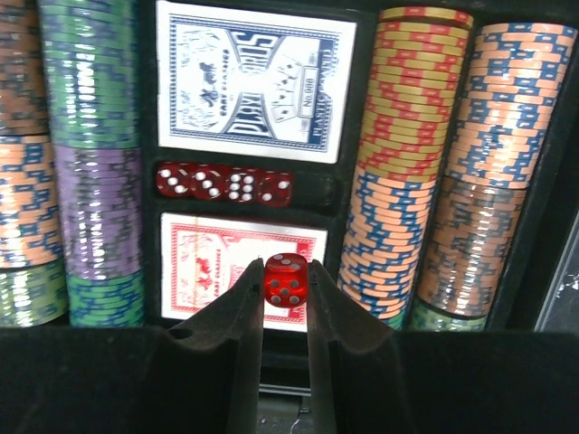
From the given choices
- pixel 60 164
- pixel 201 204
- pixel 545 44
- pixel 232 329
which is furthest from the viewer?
pixel 201 204

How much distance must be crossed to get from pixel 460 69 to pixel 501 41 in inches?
0.72

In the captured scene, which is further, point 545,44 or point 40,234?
point 40,234

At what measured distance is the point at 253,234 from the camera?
0.637 ft

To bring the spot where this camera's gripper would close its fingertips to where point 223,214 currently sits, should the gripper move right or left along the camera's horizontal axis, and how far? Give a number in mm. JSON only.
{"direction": "left", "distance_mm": 35}

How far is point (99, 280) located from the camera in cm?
18.2

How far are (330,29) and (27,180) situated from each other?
0.532 feet

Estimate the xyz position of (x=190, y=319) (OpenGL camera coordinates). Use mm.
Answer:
(-24, -24, -85)

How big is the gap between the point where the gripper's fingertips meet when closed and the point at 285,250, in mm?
47

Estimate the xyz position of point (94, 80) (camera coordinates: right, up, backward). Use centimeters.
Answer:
(-8.5, 6.1, -15.3)

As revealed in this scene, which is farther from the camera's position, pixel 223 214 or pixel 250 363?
pixel 223 214

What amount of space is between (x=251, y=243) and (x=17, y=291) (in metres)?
0.12

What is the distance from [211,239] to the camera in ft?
0.64

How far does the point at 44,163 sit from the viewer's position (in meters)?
0.18

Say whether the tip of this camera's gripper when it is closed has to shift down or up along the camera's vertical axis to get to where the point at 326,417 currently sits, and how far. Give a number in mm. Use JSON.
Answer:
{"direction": "down", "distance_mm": 20}

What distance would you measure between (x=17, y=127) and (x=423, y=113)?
18.5 centimetres

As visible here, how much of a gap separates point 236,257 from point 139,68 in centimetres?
10.6

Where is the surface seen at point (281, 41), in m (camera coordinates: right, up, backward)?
(-0.004, 0.082, -0.162)

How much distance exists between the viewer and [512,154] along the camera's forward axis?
15.7cm

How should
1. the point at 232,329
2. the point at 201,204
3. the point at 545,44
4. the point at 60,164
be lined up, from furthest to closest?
the point at 201,204
the point at 60,164
the point at 545,44
the point at 232,329

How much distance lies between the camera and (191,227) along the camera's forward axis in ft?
0.64

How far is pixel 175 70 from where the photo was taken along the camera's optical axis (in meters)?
0.17

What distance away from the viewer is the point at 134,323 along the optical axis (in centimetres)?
20.1

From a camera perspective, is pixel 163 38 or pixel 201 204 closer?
pixel 163 38

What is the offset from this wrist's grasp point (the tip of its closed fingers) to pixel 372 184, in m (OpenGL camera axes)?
(0.041, 0.037, -0.019)

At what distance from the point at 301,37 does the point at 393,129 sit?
6.0 centimetres

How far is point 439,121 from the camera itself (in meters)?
0.16
